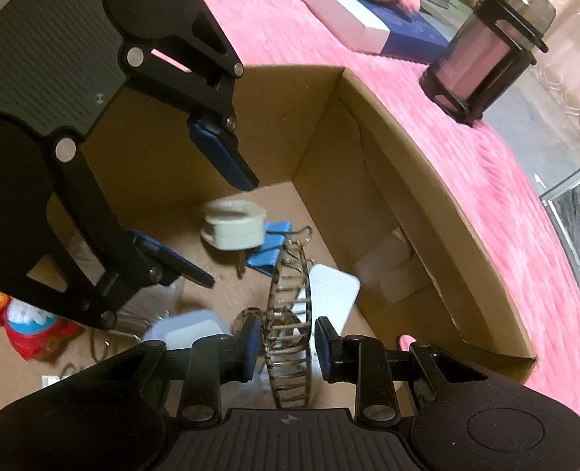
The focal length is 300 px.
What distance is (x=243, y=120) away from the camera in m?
0.187

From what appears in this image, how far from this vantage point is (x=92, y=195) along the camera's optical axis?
0.269 ft

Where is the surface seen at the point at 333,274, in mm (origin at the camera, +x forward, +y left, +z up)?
(207, -29, -26)

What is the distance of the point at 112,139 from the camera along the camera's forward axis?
0.145 metres

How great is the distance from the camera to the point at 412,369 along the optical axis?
0.260ft

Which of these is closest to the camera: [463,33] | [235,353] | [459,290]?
[235,353]

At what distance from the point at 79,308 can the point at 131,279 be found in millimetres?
24

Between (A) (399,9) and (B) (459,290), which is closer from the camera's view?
(B) (459,290)

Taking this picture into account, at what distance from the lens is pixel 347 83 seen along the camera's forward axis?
0.166m

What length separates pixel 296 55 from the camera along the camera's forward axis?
1.202 ft

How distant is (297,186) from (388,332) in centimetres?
13.4

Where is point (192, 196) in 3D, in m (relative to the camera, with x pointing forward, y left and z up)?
(0.223, 0.072, 0.030)

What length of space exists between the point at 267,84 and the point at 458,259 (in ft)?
0.462

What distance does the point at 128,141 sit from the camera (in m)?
0.153

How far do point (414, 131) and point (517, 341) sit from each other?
0.316 m

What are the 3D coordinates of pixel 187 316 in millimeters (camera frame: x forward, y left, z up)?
(161, 57, -44)

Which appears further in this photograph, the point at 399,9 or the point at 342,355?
the point at 399,9

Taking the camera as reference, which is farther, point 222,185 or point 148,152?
point 222,185

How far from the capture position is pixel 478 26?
319 mm

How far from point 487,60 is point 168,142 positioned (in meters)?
0.458

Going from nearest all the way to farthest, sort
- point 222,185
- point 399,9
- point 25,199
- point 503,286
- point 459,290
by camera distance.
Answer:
point 25,199
point 503,286
point 459,290
point 222,185
point 399,9

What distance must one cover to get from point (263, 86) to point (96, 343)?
18.8 centimetres

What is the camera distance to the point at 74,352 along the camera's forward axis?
15.1cm
